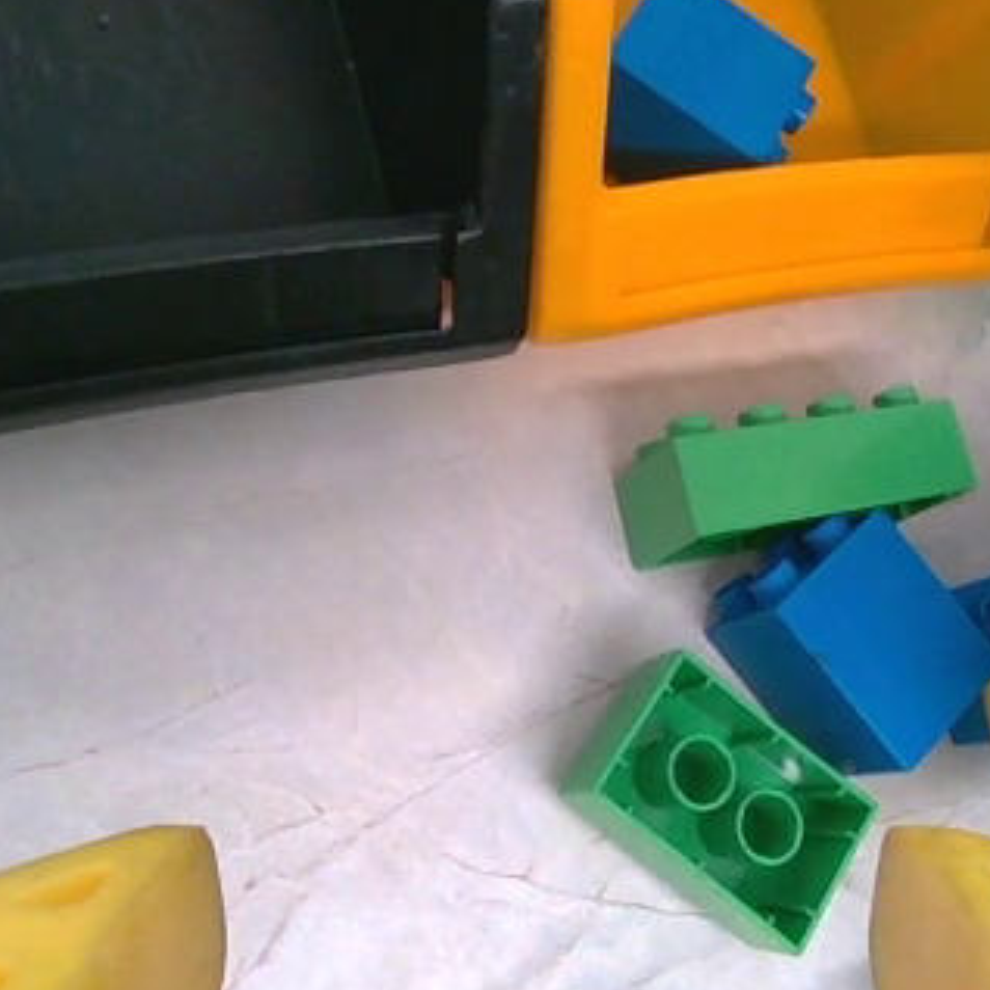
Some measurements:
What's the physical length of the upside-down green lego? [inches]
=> Around 2 inches.
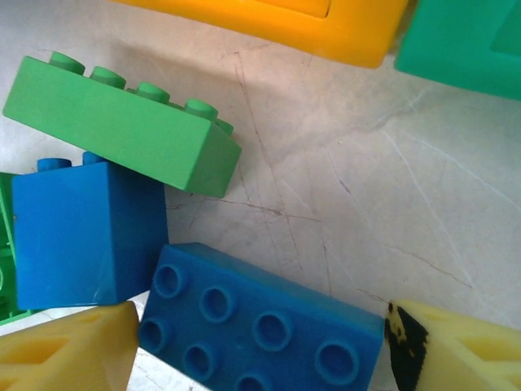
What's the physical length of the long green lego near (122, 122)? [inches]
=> Around 3 inches.
